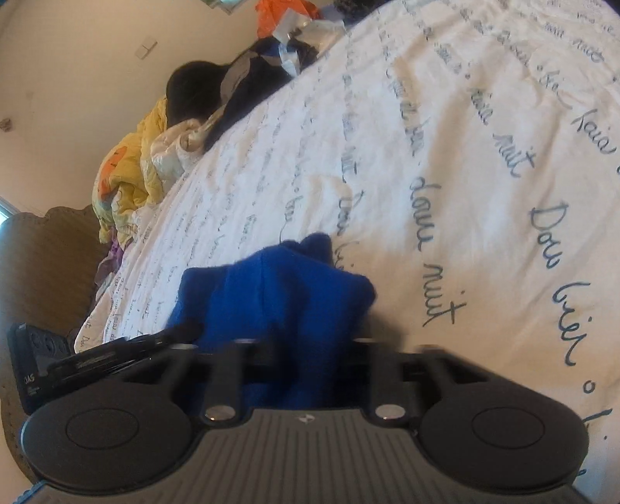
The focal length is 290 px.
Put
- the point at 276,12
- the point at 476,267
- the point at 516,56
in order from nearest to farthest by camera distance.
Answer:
1. the point at 476,267
2. the point at 516,56
3. the point at 276,12

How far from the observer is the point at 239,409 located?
0.06 meters

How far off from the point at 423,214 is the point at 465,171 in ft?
0.13

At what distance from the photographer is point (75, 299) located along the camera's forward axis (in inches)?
46.65

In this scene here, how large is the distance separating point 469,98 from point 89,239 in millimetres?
2062

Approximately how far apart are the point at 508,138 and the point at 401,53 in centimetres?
22.4

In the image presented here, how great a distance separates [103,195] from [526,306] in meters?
1.15

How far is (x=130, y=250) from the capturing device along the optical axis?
786 mm

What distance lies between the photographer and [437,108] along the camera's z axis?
191 millimetres

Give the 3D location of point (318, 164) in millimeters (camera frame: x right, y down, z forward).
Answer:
(11, -93, 272)

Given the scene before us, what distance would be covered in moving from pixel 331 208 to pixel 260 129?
31.5 cm

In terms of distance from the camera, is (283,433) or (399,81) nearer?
(283,433)

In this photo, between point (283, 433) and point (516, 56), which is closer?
point (283, 433)

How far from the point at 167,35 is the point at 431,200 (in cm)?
226.0

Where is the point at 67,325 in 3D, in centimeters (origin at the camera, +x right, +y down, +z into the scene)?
(-120.8, 32.8, 105.6)

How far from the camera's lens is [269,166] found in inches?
13.87

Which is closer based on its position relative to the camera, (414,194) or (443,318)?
(443,318)

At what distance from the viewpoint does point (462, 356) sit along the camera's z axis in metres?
0.11

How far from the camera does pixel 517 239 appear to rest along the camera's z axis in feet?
0.37

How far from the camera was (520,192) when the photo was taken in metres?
0.12

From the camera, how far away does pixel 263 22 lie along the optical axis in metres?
1.02

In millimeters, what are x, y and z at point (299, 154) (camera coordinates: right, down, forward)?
(-9, -118, 310)

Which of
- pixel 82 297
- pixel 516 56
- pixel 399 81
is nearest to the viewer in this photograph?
pixel 516 56
